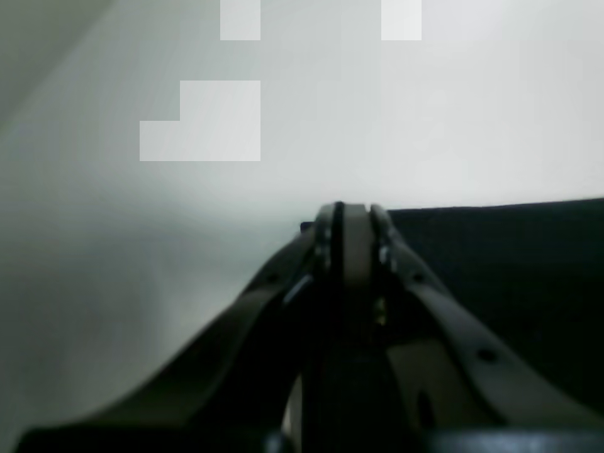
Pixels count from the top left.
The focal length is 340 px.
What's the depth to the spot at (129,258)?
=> The spot at (129,258) lies at roughly 0.259 m from the camera.
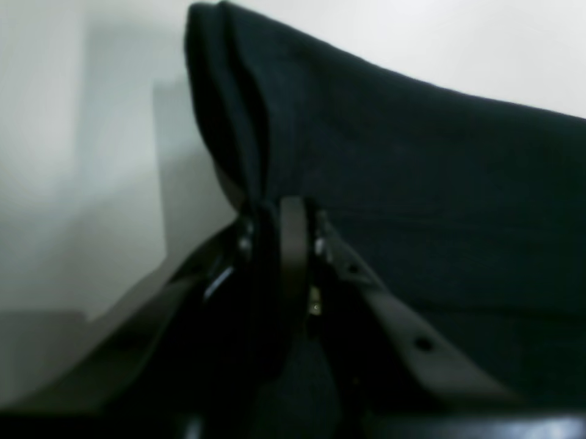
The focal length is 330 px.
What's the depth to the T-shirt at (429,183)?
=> The T-shirt at (429,183) lies at roughly 0.155 m from the camera.
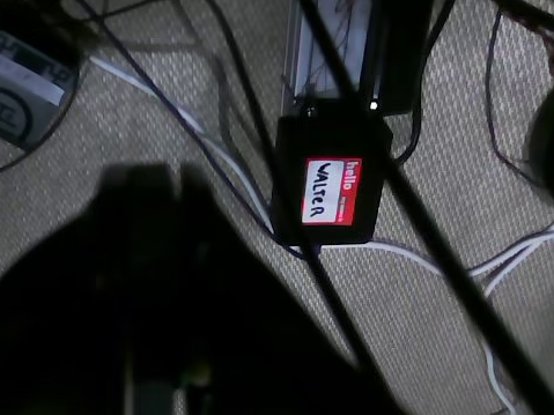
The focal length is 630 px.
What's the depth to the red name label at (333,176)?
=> The red name label at (333,176) lies at roughly 0.593 m from the camera.
